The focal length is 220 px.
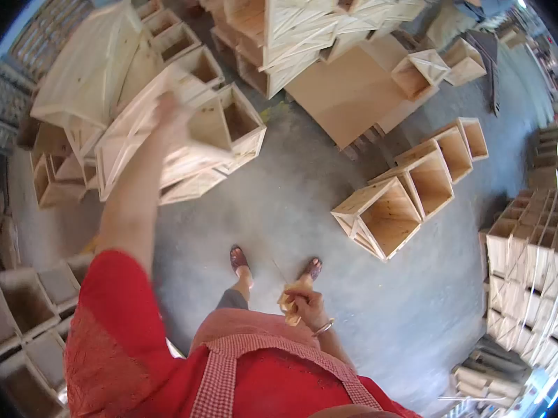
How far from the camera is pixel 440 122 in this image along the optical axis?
116.4 cm

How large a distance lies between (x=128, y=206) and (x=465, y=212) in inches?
75.54

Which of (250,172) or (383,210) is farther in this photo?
(250,172)

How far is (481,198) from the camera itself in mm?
1226

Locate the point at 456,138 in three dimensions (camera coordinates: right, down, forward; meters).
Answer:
(0.925, -0.378, 0.789)

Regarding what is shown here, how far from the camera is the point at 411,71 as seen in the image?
3.182 feet

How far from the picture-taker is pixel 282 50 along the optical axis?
79.3 centimetres

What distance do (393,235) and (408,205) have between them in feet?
0.524

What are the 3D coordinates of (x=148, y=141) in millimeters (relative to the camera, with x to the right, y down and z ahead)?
(-231, -119, 314)

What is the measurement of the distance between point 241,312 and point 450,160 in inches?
49.40

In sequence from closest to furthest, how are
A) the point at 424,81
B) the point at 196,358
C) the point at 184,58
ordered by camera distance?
1. the point at 196,358
2. the point at 184,58
3. the point at 424,81

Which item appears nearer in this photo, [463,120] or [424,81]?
[463,120]

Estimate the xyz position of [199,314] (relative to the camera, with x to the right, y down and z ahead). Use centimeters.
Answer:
(-48.2, 63.2, 111.3)

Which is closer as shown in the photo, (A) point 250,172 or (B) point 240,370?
(B) point 240,370

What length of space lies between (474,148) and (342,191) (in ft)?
2.791

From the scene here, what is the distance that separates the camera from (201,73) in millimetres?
754

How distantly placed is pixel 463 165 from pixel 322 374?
1.185m

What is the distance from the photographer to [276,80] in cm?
92.1

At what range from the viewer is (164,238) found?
3.647ft

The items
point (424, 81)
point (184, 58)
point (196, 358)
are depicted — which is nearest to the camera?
point (196, 358)

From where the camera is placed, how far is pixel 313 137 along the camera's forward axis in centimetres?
118.8

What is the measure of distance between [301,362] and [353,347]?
1407 mm

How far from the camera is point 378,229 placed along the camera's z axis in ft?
3.348
